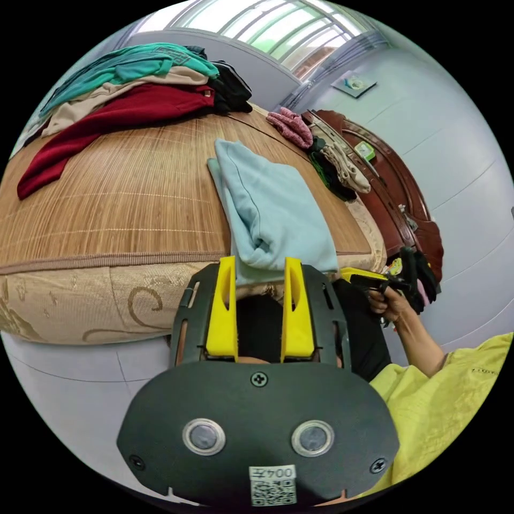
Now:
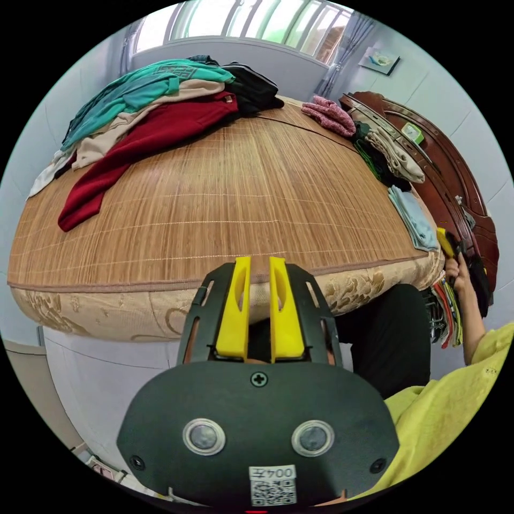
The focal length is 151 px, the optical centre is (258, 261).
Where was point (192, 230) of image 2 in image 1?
[163, 203]
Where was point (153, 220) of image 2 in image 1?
[120, 189]
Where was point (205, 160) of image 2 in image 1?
[178, 143]
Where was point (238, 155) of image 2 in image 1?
[209, 145]
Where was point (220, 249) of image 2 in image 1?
[193, 225]
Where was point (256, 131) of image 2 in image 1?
[226, 128]
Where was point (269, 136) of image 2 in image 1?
[237, 134]
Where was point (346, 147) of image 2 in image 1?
[301, 157]
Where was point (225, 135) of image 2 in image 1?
[197, 126]
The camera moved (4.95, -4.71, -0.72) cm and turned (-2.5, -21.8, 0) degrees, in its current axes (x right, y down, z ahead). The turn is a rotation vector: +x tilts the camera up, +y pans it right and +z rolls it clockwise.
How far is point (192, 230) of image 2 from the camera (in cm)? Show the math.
Same point in image 1: (163, 203)
Lens distortion: too large to triangulate
Estimated depth: about 24.8 cm
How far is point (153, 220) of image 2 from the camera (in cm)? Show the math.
Same point in image 1: (120, 189)
Lens distortion: too large to triangulate
Estimated depth: about 23.4 cm
